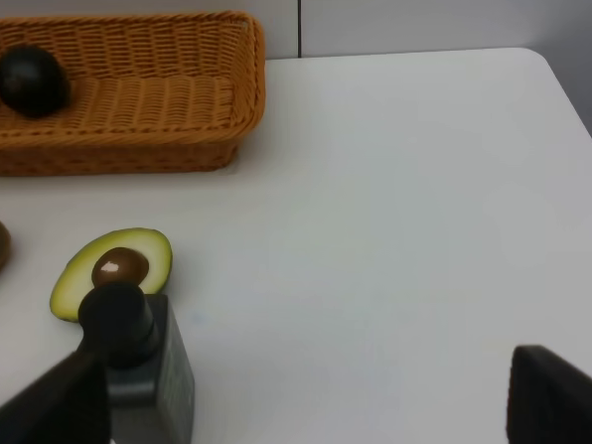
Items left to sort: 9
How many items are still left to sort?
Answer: 9 items
What distance separates the point near (136, 368) from the orange basket near (172, 135)? (in cm)
Answer: 23.0 centimetres
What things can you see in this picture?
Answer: A woven basket, a dark round object, an avocado half, a grey and black block-like object, a white table
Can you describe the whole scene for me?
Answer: A white tabletop has a brown woven basket at the back left with a dark round object inside it. Nearer the camera is a cut avocado half with its pit still in, partly behind a grey block with a black rounded part. The right side of the table is mostly empty, and blurry dark shapes show at the lower corners.
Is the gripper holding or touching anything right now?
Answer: No, it doesn't appear to be holding anything.
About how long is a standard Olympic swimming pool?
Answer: 50 metres
